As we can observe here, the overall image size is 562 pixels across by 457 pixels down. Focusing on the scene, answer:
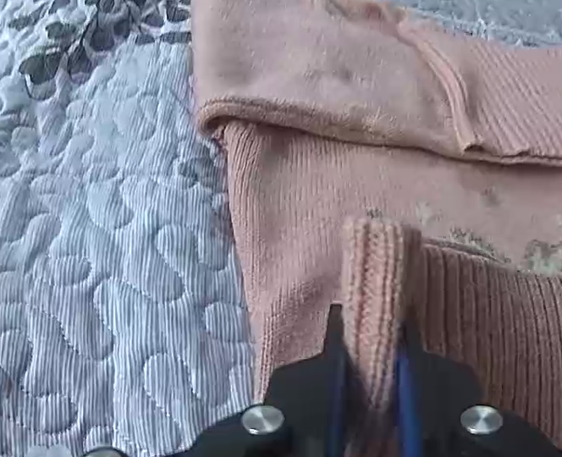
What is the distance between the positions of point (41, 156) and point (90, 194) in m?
0.04

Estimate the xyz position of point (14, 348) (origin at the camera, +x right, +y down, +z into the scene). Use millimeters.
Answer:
(-114, 51, 195)

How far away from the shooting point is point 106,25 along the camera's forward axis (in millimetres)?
338

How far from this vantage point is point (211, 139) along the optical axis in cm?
29.8

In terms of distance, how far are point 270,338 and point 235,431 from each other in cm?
13.5

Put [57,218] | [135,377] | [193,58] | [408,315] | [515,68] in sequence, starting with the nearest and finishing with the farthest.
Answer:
[408,315], [135,377], [57,218], [193,58], [515,68]

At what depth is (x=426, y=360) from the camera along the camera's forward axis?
103 millimetres

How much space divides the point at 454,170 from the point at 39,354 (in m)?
0.26

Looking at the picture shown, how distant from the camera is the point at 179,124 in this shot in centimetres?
30.0

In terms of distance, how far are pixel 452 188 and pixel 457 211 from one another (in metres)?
0.02

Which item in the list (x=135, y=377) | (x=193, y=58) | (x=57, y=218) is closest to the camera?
(x=135, y=377)

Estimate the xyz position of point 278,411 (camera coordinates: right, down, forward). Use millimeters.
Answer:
(-1, 32, 88)

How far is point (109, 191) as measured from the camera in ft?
0.85

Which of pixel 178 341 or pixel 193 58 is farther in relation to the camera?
pixel 193 58

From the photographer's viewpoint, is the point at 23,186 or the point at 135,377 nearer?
the point at 135,377

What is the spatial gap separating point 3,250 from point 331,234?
16.2 cm

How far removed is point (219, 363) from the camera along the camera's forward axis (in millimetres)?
216

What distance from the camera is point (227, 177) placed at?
0.28 metres

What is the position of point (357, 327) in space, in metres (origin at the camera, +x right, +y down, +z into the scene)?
(0.017, 0.022, 0.113)

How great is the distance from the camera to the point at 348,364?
109 mm

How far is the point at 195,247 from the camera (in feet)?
0.81

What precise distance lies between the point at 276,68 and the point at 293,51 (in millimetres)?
24
